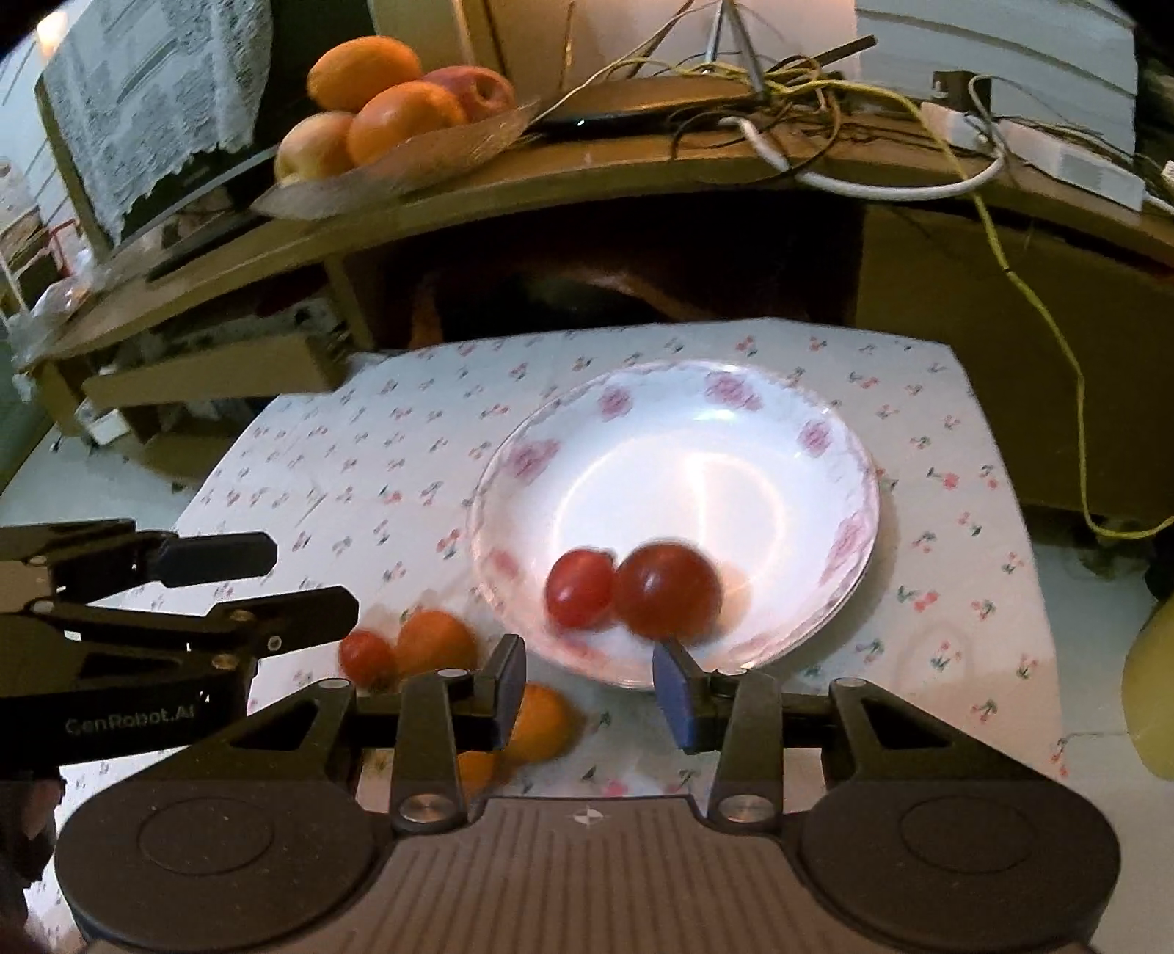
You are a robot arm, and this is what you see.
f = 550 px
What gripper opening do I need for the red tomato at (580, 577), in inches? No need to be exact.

Around 1 in, I'd say.

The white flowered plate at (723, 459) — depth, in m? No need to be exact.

Roughly 0.26 m from the viewpoint.

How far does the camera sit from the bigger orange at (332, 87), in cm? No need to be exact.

Approximately 28 cm.

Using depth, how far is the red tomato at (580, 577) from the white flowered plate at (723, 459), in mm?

Looks like 104 mm.

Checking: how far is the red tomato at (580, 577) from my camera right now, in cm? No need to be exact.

21 cm, roughly.

